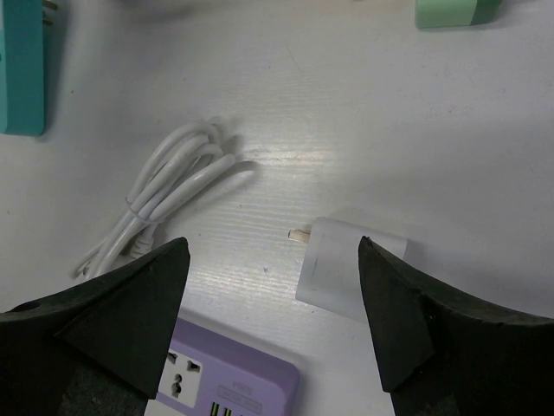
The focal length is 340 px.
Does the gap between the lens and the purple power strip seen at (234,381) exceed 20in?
no

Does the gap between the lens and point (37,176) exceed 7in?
yes

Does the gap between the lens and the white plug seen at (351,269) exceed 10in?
no

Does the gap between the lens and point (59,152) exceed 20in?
no

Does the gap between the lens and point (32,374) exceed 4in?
no

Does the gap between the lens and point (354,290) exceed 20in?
no

